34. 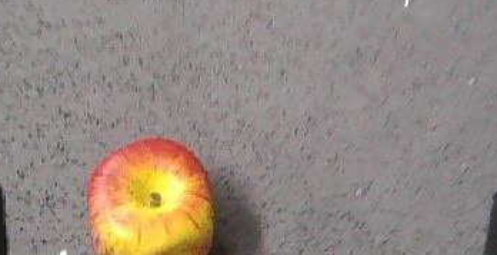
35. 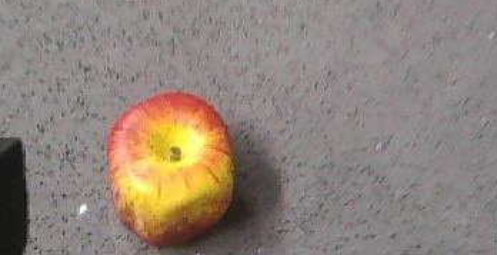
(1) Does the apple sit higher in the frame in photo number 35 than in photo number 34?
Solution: yes
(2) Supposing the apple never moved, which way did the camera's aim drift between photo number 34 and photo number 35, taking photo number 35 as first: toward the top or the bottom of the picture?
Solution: the top
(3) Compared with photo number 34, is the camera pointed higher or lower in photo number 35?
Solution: lower
